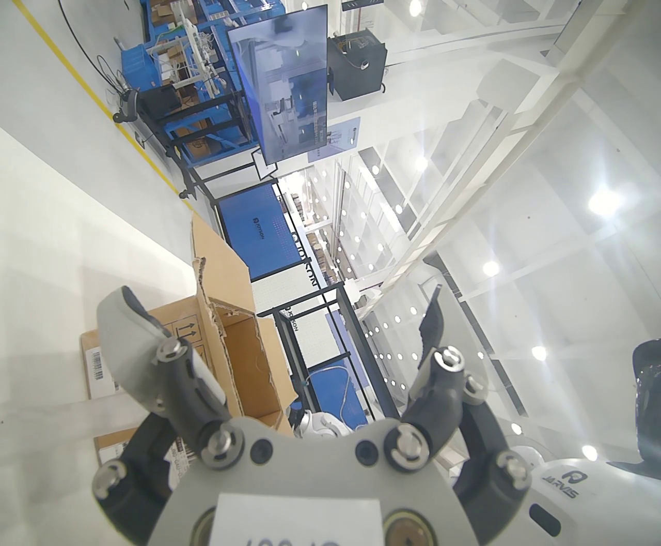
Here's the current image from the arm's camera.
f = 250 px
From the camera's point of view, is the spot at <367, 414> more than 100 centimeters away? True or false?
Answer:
true
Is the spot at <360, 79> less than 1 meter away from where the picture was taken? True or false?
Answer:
false
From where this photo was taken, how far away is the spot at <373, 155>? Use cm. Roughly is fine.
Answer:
501
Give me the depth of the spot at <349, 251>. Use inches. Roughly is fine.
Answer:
246
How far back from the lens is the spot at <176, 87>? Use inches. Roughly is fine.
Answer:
91
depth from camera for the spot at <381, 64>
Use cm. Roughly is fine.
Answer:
306
